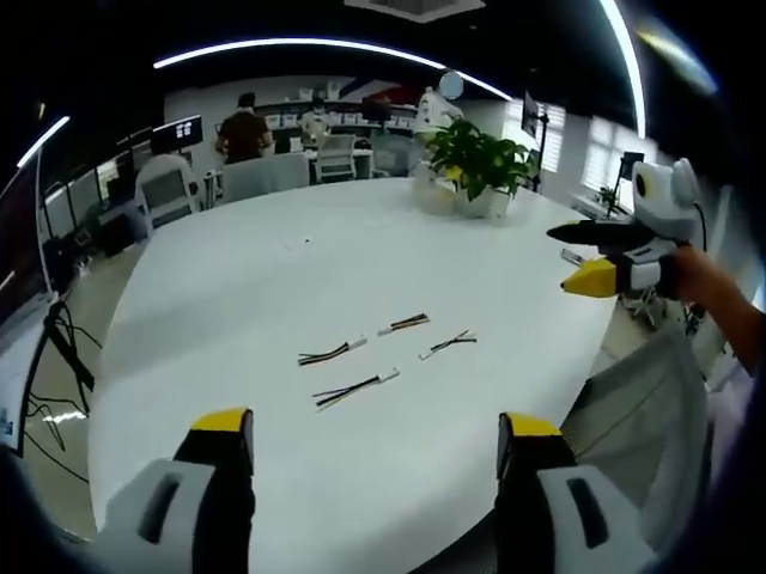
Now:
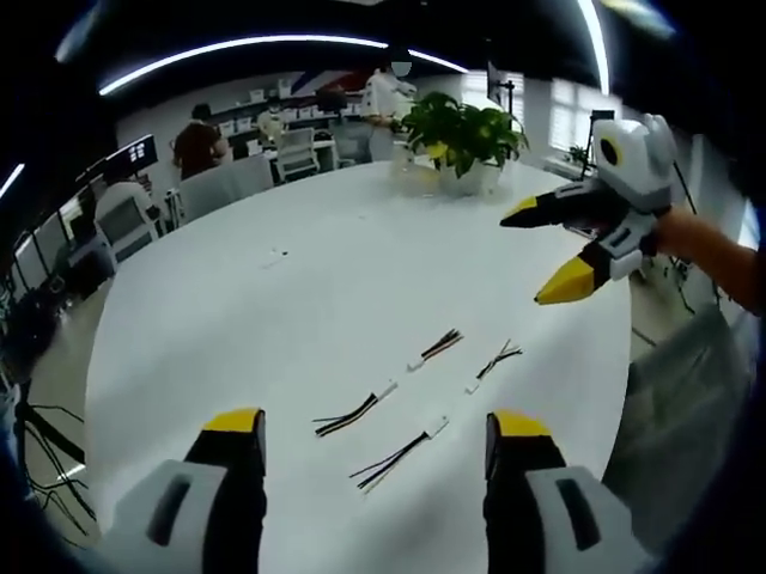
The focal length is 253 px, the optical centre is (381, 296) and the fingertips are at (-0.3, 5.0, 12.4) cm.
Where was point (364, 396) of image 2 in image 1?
[340, 343]
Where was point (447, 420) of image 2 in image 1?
[397, 371]
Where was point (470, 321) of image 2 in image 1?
[440, 310]
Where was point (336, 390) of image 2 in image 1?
[321, 337]
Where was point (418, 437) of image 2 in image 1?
[371, 378]
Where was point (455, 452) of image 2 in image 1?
[397, 396]
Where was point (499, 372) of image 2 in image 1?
[452, 351]
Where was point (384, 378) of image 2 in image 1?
[358, 333]
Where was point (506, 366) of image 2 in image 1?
[460, 348]
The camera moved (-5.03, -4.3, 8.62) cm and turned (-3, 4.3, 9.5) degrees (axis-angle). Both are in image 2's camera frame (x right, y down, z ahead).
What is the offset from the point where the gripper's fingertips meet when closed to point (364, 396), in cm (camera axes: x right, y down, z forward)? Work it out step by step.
In image 1: (340, 343)
Lens distortion: too large to triangulate
Depth by eye: about 23.6 cm
Right of the camera: about -1.6 cm
Down from the camera: about 9.9 cm
Offset = (right, down, depth) - fingertips = (-1.6, 9.9, 23.6) - (-0.3, 5.0, 12.4) = (-1.3, 4.9, 11.2) cm
Is that point where the fingertips would close? no
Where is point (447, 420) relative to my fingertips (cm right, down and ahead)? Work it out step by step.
In image 1: (397, 371)
Lens distortion: too large to triangulate
Depth by eye: about 21.0 cm
Right of the camera: about 6.1 cm
Down from the camera: about 11.5 cm
Offset = (right, down, depth) - fingertips = (6.1, 11.5, 21.0) - (-0.3, 5.0, 12.4) = (6.4, 6.5, 8.6) cm
Is that point where the fingertips would close? no
